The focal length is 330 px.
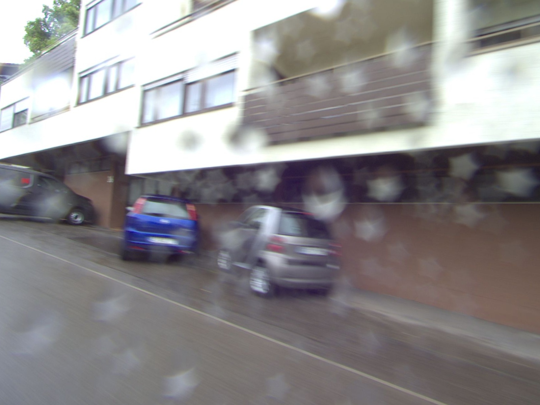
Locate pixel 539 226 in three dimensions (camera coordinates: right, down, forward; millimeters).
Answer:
(4665, 408, 5543)

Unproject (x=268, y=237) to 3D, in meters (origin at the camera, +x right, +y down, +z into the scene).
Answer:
(-0.02, 0.60, 5.88)

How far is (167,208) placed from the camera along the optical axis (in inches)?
284

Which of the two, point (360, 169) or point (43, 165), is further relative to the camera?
point (43, 165)

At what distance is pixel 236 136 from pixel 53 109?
13.4 m

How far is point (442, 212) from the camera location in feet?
21.3

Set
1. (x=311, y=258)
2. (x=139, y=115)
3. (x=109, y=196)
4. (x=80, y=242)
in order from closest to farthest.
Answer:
(x=311, y=258) < (x=80, y=242) < (x=139, y=115) < (x=109, y=196)

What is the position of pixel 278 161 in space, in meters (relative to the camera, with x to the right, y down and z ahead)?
(0.18, -0.82, 6.88)

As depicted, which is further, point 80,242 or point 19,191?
point 19,191

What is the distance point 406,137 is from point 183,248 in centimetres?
494

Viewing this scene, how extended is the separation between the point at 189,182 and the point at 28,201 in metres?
5.76

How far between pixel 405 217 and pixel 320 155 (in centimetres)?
233

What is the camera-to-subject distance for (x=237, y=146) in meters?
7.65

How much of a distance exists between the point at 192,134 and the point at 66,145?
7.47 metres

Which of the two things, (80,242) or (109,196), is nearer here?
(80,242)

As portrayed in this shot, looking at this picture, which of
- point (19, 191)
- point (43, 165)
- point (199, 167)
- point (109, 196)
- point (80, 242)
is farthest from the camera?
point (43, 165)

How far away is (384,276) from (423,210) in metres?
1.57

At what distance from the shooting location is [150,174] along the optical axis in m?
10.4

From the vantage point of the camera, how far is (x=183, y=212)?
7369mm

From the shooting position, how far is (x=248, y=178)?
9693mm

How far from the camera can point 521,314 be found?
217 inches

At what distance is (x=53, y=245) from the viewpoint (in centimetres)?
805

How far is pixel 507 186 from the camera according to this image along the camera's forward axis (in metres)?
6.00
